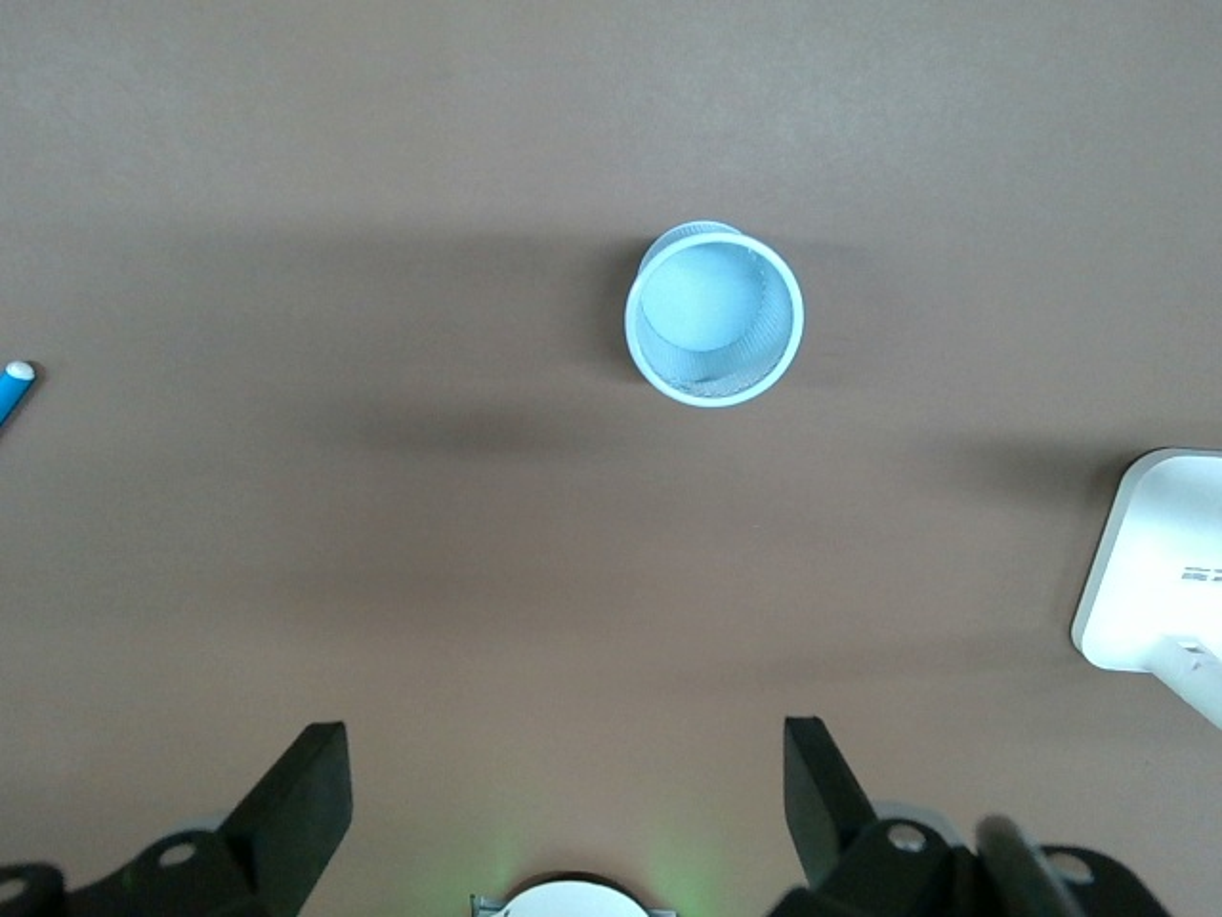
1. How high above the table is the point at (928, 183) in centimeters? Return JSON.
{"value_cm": 0.0}
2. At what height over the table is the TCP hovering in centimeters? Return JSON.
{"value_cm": 34.2}
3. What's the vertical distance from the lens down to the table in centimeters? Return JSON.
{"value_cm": 47.2}
